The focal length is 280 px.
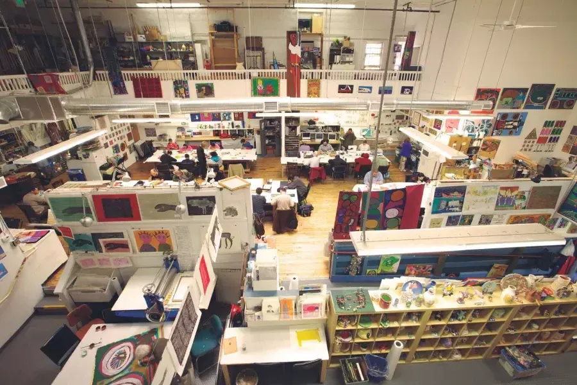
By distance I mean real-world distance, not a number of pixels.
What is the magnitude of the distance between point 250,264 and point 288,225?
2.76 metres

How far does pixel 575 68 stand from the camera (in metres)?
8.17

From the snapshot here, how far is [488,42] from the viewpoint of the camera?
8.30m

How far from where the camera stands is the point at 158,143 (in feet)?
40.3

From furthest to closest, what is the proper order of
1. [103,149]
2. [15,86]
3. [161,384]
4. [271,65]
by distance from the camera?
[271,65], [103,149], [15,86], [161,384]

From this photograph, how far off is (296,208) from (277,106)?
114 inches

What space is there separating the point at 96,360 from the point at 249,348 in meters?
1.99

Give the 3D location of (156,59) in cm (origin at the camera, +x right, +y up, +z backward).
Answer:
(-549, 549, -1152)

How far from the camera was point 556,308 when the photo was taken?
4.23m

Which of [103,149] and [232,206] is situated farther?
[103,149]

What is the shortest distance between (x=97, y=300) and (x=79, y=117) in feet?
27.9

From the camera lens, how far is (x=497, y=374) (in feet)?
14.1

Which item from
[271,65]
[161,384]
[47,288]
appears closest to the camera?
[161,384]

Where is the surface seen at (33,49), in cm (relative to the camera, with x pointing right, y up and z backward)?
(-897, 501, -977)

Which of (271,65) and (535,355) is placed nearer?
(535,355)

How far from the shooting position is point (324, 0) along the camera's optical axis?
10320mm

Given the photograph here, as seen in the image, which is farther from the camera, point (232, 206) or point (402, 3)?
point (402, 3)

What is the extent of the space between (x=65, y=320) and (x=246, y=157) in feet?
23.0

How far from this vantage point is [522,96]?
877 centimetres

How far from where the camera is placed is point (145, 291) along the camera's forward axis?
434 centimetres

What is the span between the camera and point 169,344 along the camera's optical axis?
8.83ft

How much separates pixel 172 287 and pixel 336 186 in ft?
22.0

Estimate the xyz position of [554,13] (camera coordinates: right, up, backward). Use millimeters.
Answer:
(7255, 4892, -7590)
